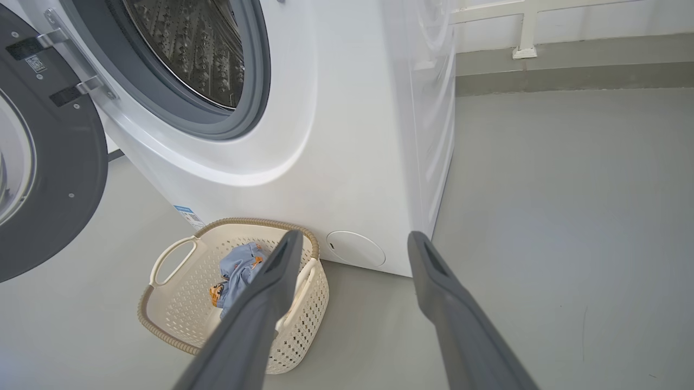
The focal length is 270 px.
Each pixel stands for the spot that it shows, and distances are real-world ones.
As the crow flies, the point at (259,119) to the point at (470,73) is 80.1 cm.
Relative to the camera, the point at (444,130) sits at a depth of 51.4 cm.
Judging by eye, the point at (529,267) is 43.3 cm from the camera.
